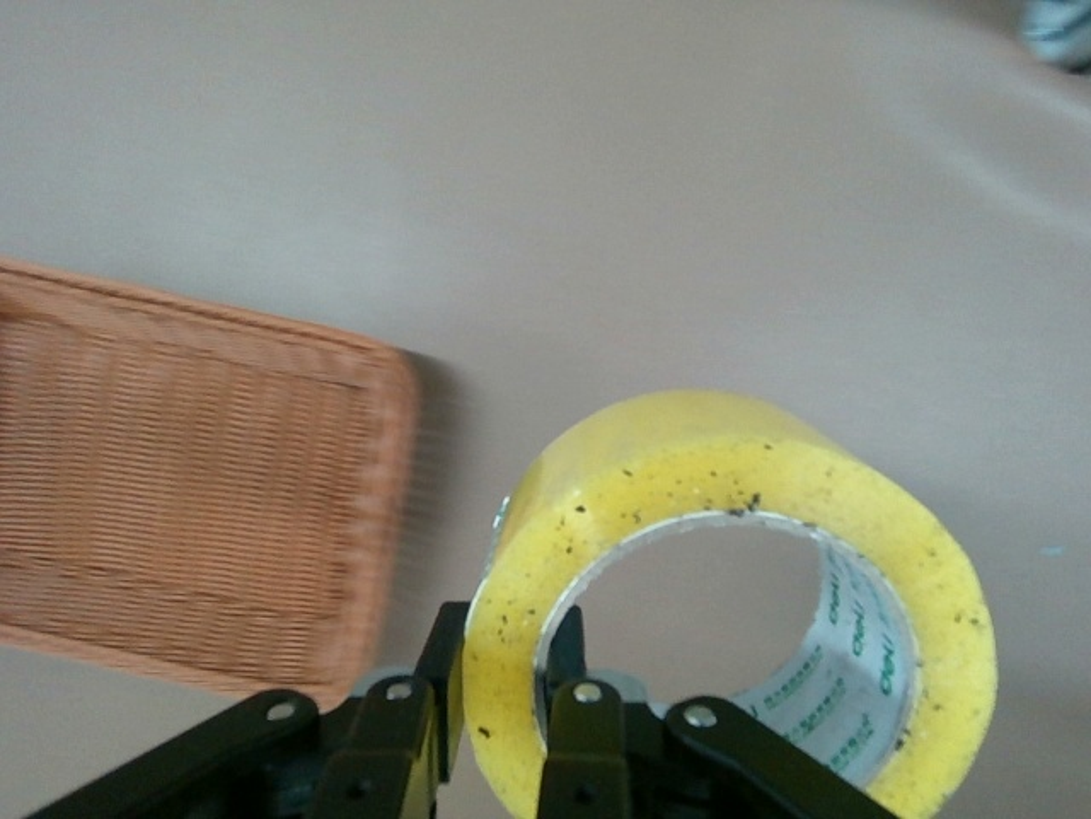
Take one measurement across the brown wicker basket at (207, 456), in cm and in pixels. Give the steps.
True span ≈ 24.5 cm
Edges: (142, 672), (220, 305)
Apparent span = √((220 − 142)² + (672 − 305)²) = 375 px
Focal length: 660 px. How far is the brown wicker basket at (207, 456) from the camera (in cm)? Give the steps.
Depth = focal length × true span / apparent span = 660 × 24.5 / 375 = 43.1 cm
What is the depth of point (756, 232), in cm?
45.1
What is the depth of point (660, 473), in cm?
12.5
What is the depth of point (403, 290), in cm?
45.9
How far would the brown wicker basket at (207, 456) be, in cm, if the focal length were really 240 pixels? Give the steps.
Depth = focal length × true span / apparent span = 240 × 24.5 / 375 = 15.7 cm
